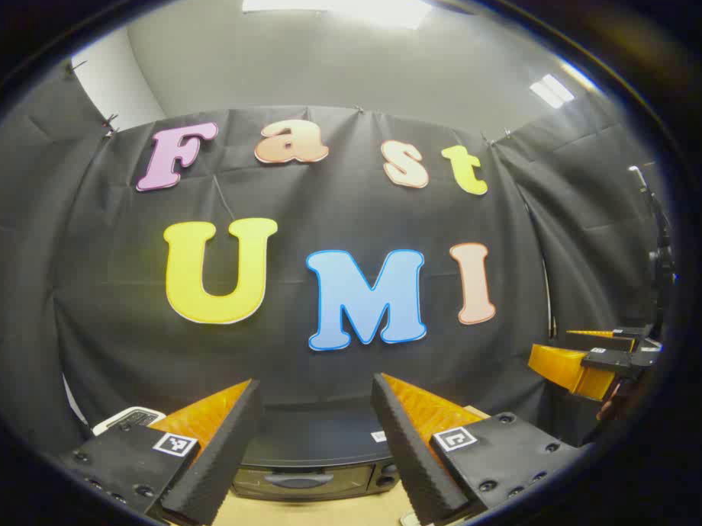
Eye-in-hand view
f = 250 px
Prompt: Of the two, pixel (338, 389) and pixel (409, 97), which is closest to the camera?
Response: Comparing pixel (338, 389) and pixel (409, 97), the smaller distance from the camera belongs to pixel (338, 389).

Prompt: Tell me the distance from the viewpoint to pixel (230, 204).
Response: Pixel (230, 204) sits 68.6 cm from the camera.

Prompt: how far away is pixel (255, 91) from the camera in this shot
Response: Pixel (255, 91) appears at a camera distance of 145.8 cm.

Prompt: Give me the depth of pixel (397, 171).
Response: The camera is separated from pixel (397, 171) by 87.8 cm.

Prompt: the depth at pixel (248, 165)?
Response: Judging by eye, pixel (248, 165) is 74.5 cm from the camera.

